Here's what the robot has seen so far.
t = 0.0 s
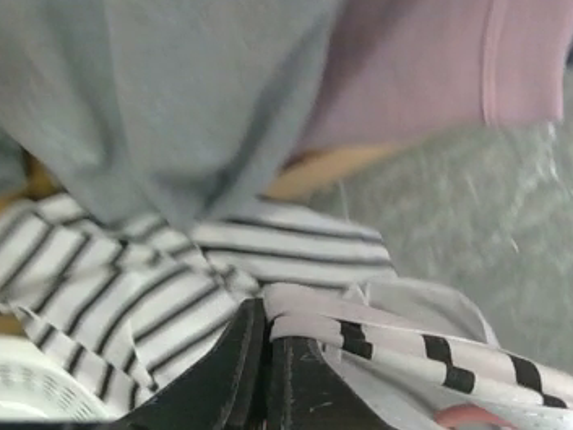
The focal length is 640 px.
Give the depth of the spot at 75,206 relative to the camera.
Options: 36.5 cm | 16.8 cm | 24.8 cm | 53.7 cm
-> 36.5 cm
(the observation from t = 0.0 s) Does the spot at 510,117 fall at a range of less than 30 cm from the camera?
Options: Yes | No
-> Yes
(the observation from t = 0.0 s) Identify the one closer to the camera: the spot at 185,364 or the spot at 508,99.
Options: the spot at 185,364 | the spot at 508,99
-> the spot at 508,99
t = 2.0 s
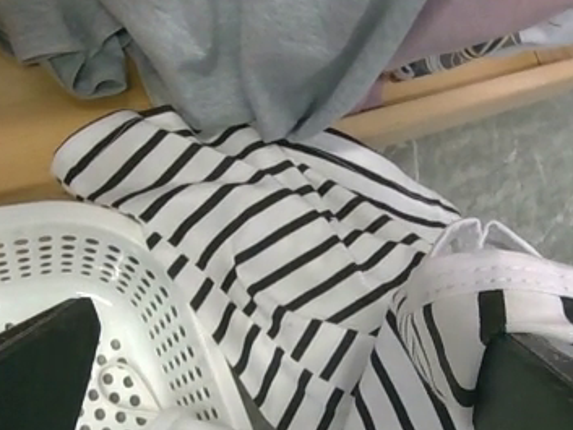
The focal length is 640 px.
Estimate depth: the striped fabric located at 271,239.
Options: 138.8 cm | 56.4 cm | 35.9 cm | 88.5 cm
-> 35.9 cm
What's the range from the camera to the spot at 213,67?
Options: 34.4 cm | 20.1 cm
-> 34.4 cm
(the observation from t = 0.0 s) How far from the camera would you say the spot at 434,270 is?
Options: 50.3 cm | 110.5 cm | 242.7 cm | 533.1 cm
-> 50.3 cm
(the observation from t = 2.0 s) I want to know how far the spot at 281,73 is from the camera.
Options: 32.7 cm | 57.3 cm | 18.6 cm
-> 32.7 cm
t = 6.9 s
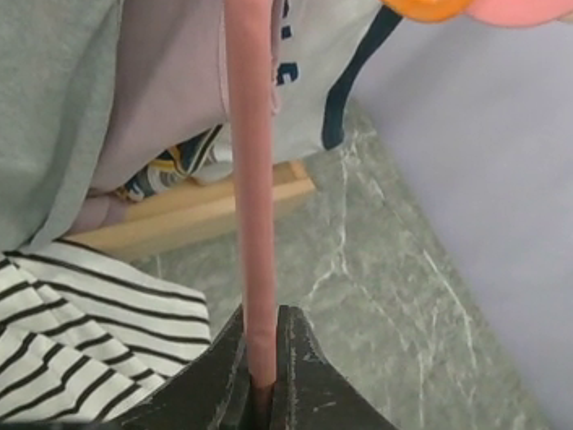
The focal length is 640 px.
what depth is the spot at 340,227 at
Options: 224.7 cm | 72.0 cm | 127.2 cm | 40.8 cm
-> 72.0 cm
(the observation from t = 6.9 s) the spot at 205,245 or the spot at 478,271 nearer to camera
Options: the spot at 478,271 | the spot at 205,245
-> the spot at 205,245
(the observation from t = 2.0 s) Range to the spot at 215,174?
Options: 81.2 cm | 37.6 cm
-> 37.6 cm
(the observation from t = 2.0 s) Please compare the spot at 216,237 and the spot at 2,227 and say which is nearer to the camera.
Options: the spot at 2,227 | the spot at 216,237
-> the spot at 2,227
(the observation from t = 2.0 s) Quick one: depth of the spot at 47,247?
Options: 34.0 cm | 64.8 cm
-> 34.0 cm
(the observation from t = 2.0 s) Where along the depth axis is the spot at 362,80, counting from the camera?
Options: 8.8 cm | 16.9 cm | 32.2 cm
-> 32.2 cm
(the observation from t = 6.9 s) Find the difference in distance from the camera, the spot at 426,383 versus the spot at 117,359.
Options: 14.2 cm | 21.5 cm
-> 21.5 cm
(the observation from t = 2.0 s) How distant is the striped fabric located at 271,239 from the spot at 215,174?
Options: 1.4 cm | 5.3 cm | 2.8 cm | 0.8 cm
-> 5.3 cm
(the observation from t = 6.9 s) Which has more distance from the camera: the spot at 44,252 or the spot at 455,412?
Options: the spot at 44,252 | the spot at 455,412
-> the spot at 455,412
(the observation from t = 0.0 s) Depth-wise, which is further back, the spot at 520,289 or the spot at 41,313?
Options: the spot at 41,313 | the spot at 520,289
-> the spot at 520,289
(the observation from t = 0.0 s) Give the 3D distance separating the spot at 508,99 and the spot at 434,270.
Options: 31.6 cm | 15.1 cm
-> 31.6 cm
